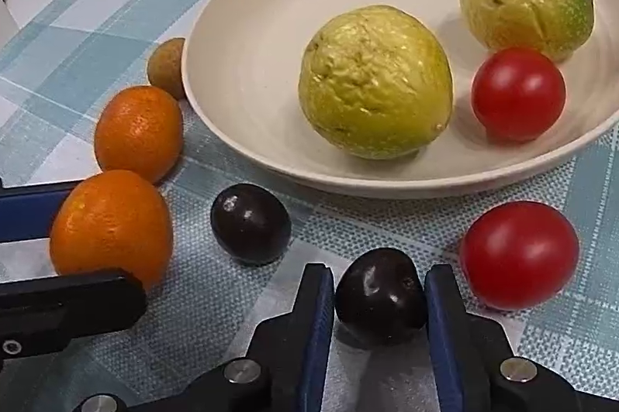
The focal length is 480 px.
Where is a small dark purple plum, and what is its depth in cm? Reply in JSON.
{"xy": [381, 307], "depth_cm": 12.0}
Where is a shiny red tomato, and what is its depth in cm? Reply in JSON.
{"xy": [519, 253], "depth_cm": 12.1}
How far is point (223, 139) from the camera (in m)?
0.157
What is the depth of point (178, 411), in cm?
6.5
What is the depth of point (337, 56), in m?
0.145
